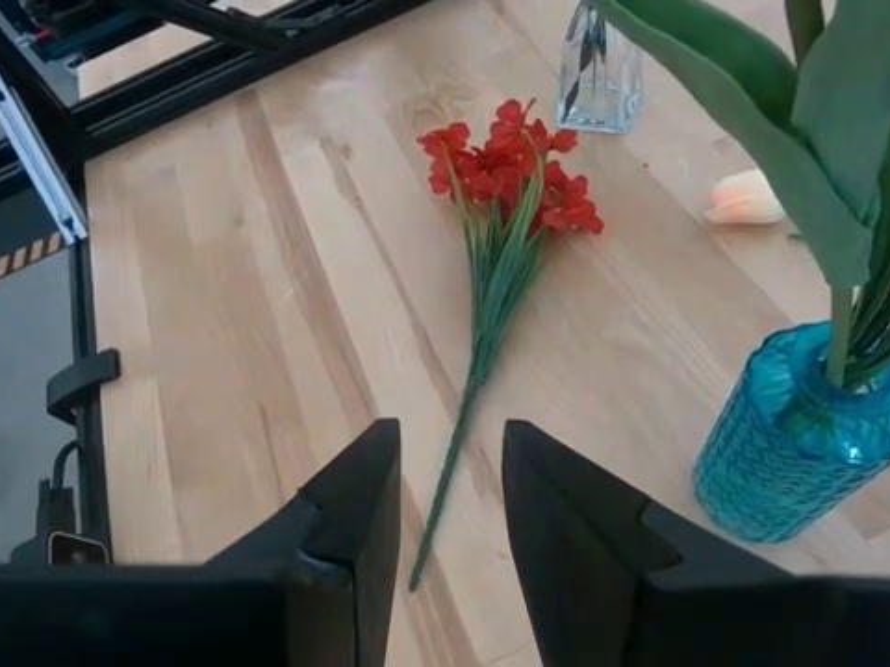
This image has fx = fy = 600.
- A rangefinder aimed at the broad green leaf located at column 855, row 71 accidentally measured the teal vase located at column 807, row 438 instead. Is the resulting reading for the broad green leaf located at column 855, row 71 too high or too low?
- too high
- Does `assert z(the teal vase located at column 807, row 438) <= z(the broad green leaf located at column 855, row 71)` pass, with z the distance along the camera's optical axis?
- no
